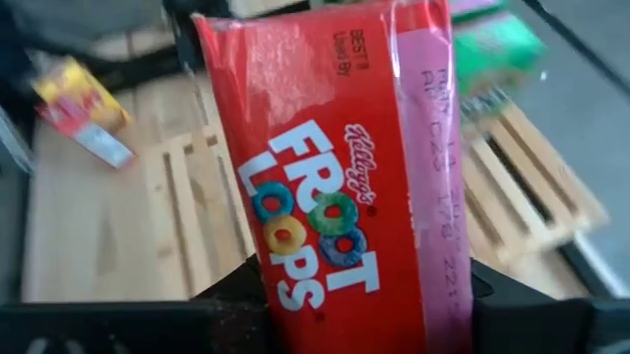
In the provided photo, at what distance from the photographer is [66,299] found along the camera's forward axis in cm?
47.6

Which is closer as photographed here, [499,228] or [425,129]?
[425,129]

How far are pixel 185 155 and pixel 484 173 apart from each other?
1.031 ft

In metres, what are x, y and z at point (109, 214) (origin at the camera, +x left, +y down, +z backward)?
(0.334, 0.061, -0.532)

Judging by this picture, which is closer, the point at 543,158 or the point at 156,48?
the point at 543,158

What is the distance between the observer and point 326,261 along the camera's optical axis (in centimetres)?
5.8

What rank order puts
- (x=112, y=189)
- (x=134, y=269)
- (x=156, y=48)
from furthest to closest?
(x=156, y=48) → (x=112, y=189) → (x=134, y=269)

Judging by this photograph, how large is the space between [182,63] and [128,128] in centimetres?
16.2

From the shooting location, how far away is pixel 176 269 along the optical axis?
30.5 centimetres

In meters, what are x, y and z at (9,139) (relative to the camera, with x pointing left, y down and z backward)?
(0.534, -0.066, -0.575)

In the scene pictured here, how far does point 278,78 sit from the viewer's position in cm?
5.5

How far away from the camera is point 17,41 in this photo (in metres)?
0.529

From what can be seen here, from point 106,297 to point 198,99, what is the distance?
0.364 metres

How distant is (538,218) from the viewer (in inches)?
11.34

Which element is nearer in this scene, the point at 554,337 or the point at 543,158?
the point at 554,337

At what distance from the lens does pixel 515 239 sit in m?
0.282

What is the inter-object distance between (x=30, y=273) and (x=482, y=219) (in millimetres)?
636

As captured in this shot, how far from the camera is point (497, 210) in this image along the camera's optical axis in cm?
29.5

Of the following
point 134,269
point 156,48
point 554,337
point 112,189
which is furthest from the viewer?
point 156,48

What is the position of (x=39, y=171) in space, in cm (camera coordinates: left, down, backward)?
(49.6, -1.0, -59.0)

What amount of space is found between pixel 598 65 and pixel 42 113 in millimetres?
2219

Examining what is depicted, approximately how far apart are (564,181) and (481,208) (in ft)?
0.283

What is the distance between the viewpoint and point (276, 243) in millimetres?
58
